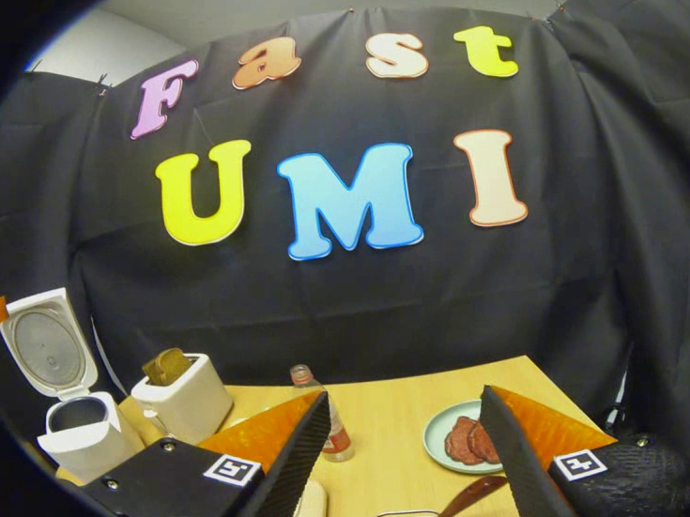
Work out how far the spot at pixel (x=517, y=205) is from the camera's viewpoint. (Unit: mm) 689 millimeters
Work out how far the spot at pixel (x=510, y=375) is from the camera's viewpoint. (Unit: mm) 538 millimeters
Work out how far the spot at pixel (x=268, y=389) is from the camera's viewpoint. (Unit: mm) 701 millimeters
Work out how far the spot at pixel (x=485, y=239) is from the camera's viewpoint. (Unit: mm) 707 millimeters
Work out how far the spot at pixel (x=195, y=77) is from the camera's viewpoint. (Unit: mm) 764 millimeters
